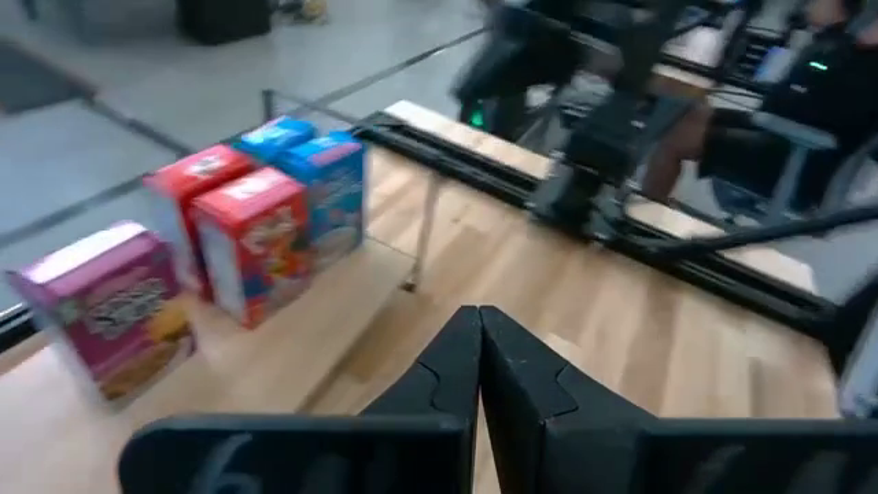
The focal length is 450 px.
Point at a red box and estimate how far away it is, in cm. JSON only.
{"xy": [251, 214], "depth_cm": 32.2}
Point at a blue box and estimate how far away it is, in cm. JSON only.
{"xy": [324, 163], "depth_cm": 38.0}
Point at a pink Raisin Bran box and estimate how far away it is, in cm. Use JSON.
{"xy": [99, 288], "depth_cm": 26.1}
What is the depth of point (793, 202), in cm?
166.3
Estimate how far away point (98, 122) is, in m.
2.155
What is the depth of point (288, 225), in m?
0.360
